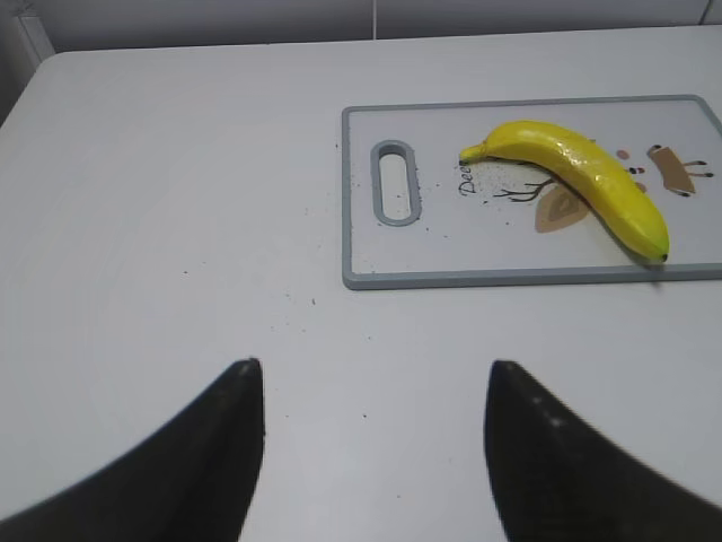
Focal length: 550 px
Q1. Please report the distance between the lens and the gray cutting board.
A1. 0.456 m.

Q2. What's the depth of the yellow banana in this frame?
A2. 0.443 m.

